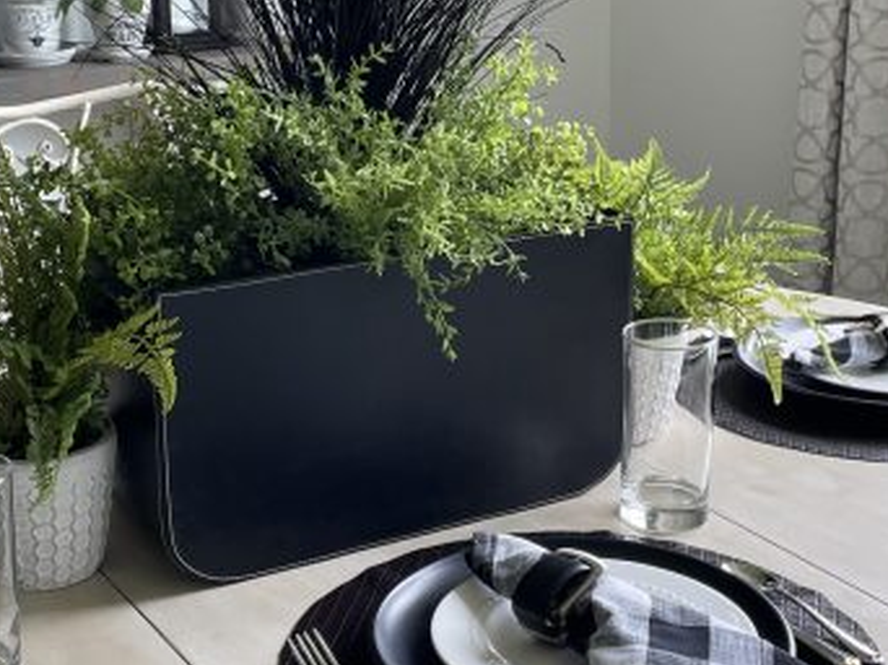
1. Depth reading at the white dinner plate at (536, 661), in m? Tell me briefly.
Looks like 1.57 m.
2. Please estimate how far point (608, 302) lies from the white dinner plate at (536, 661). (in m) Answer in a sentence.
They're about 0.37 m apart.
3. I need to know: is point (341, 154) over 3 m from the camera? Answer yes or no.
No.
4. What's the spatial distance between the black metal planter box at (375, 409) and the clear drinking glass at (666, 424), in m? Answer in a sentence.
They're about 0.21 m apart.
